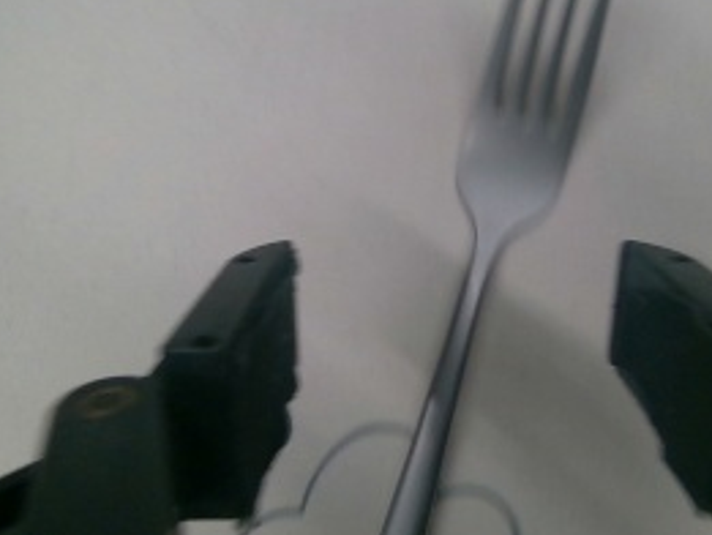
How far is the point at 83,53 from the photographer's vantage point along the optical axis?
0.162 m

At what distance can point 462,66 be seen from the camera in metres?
0.139

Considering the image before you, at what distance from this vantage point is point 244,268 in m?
0.092

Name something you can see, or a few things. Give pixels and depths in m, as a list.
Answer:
- tray (99, 85): 0.161 m
- fork (508, 167): 0.135 m

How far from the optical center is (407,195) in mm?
140

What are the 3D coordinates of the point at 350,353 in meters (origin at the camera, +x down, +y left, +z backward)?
(0.020, 0.001, -0.141)

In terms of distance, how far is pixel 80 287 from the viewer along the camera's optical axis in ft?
0.517

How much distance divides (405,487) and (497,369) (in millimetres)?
34

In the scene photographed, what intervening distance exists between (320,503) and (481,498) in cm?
3.7

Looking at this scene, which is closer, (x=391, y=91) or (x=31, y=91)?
(x=391, y=91)

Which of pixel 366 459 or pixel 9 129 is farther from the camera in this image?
pixel 9 129

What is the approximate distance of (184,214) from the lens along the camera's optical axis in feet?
0.500

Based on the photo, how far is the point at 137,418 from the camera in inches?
2.66

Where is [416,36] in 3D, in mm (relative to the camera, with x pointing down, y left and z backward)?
(-56, -15, -142)

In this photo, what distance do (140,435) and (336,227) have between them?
0.278 ft

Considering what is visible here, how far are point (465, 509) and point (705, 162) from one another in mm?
94

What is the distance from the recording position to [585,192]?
0.131 meters
